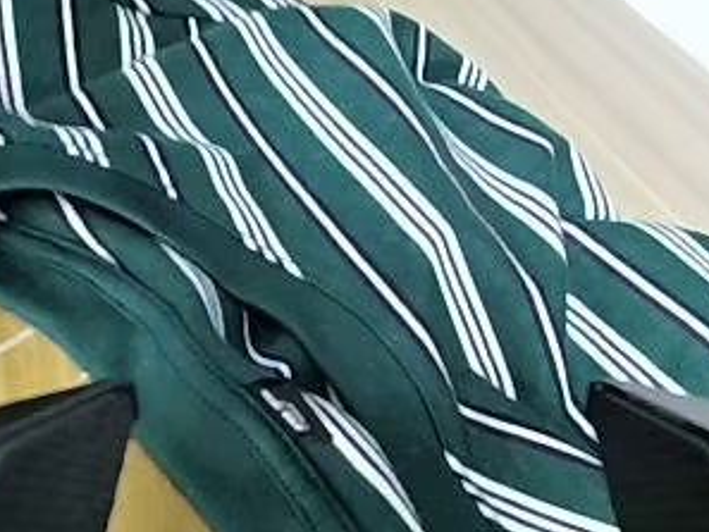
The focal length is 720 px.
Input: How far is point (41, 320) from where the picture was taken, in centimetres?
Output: roughly 18.2 centimetres
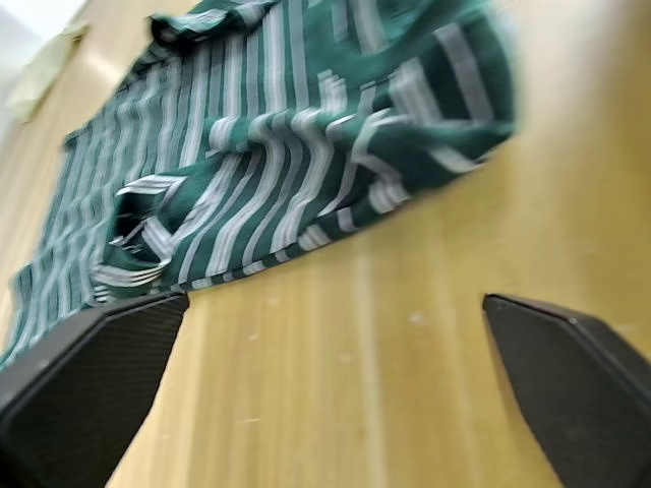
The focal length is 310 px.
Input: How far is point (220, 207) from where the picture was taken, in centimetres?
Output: roughly 18.2 centimetres
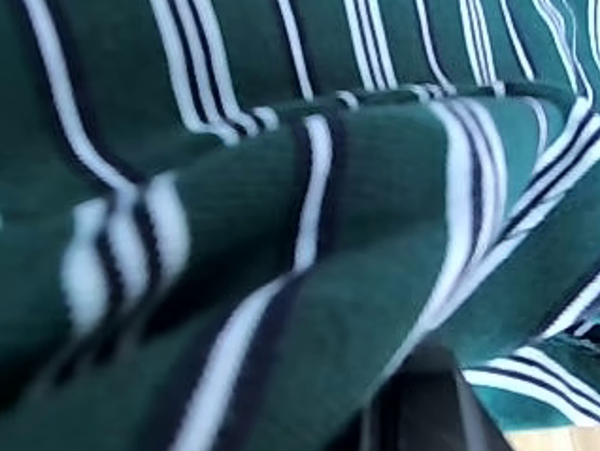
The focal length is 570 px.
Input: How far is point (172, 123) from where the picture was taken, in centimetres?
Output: roughly 10.7 centimetres
